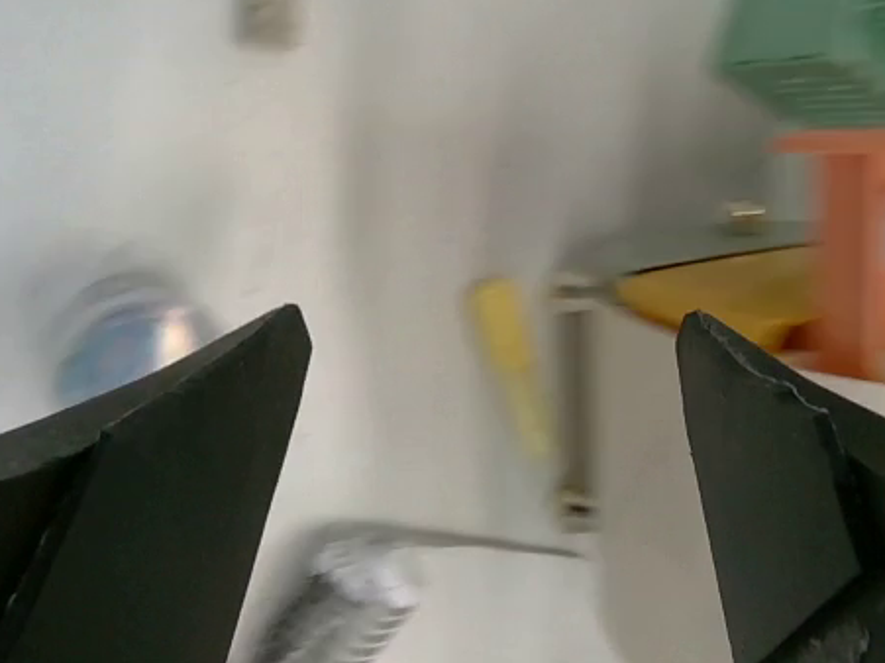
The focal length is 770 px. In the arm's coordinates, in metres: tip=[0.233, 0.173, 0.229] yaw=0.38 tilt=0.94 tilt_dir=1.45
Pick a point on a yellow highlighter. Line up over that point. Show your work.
Yellow highlighter: pixel (513, 359)
Where the gripper would land: (235, 237)
Error right in the picture: about 0.130 m
Error up in the picture: about -0.067 m
Picture right, in the arm's axes = (cos(yaw), sin(yaw)) = (cos(0.38), sin(0.38)) = (0.929, 0.371)
Picture up, in the arm's axes = (-sin(yaw), cos(yaw)) = (-0.371, 0.929)
Move = error right * picture right + error up * picture up = 0.130 * (0.929, 0.371) + (-0.067) * (-0.371, 0.929) = (0.146, -0.014) m
Goal = tip + move = (0.233, 0.173) + (0.146, -0.014) = (0.379, 0.159) m
Length of the move = sqrt(0.146^2 + (-0.014)^2) = 0.147 m
Lined up before the move (within 0.02 m)? 0.147 >= 0.02, so no
